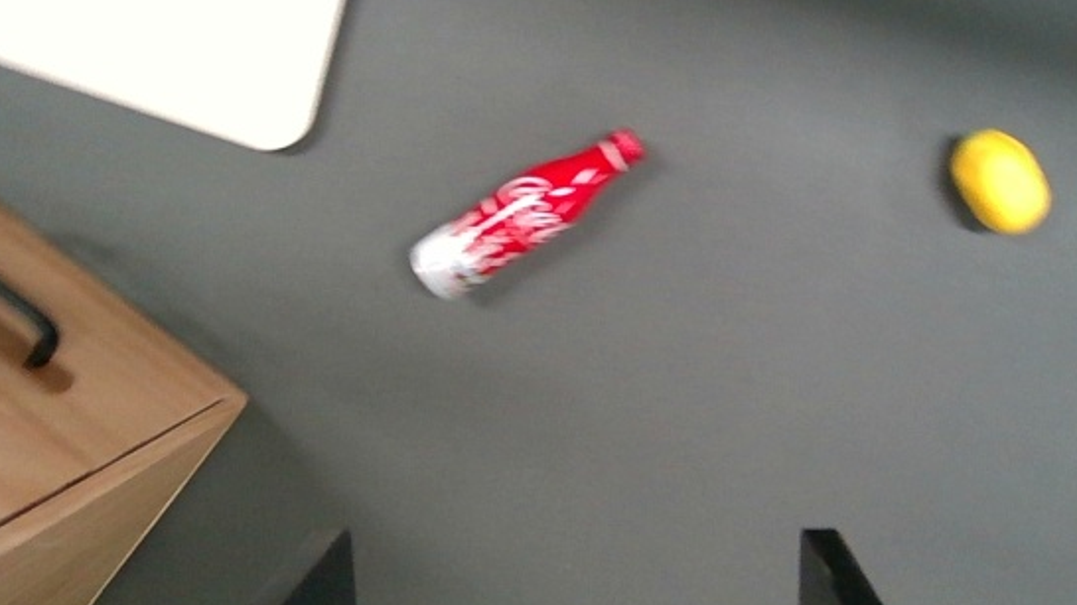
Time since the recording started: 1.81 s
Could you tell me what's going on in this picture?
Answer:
A gripper's camera looks down at a grey surface with a red and white Coca-Cola bottle, a rounded yellow object, part of a wooden box with a black handle, and the corner of a flat white item.
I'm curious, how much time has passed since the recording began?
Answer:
1.81 seconds
Using depth, how far is the red bottle at (523,213) from the cabinet at (75,422)? In centimeters, please. Tell me briefly.
Answer:
That's roughly 32.7cm.
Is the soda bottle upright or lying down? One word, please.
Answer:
Lying
What would you say the width of the red bottle at (523,213) is? In centimeters, please. Tell me briefly.
Answer:
The red bottle at (523,213): about 5.3cm.
What is the longest measurement of the red bottle at (523,213)? In centimeters, please. Tell me briefly.
Answer:
That's around 19.4cm.
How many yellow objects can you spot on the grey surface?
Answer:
Just one
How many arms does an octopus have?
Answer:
An octopus has eight arms.
